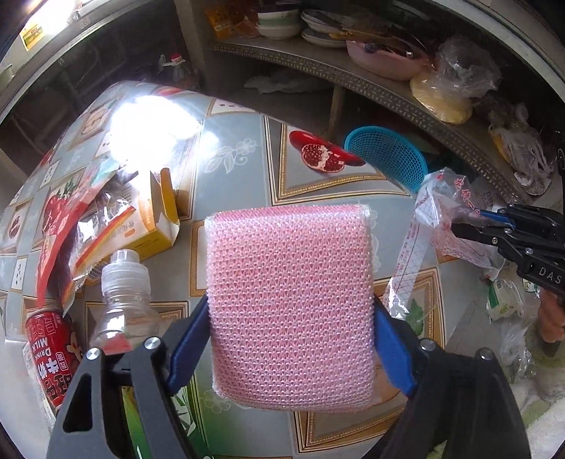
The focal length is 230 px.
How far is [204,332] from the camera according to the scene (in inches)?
3.51

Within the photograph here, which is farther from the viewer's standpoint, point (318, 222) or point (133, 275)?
point (133, 275)

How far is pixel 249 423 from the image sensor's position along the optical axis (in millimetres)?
122

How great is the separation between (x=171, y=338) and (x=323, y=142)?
8.64 inches

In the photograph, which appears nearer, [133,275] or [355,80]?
[133,275]

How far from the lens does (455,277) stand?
6.06 inches

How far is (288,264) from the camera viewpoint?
3.84 inches

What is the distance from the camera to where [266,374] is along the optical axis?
0.086 metres

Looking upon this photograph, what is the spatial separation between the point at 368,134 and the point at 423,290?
593 millimetres

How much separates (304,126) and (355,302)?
0.920m

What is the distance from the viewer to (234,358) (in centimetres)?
8.9

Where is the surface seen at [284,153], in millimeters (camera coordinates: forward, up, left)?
(211, 74, -1)

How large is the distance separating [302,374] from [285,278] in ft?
0.146

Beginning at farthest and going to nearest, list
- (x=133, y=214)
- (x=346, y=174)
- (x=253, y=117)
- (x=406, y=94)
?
(x=406, y=94)
(x=253, y=117)
(x=346, y=174)
(x=133, y=214)

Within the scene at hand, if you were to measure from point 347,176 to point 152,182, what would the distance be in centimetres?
17.7

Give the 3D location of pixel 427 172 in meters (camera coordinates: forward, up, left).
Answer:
(0.522, 0.162, -0.400)

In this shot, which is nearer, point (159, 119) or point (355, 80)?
point (159, 119)

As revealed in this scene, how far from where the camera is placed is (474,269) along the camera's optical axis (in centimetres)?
15.3

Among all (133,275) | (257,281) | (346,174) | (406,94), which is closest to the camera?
(257,281)

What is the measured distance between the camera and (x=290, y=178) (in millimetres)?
201

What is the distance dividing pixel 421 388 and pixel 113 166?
0.858 feet

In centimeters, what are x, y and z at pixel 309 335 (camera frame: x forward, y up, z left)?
(8.9, -4.5, -1.1)

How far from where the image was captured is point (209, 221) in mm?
108
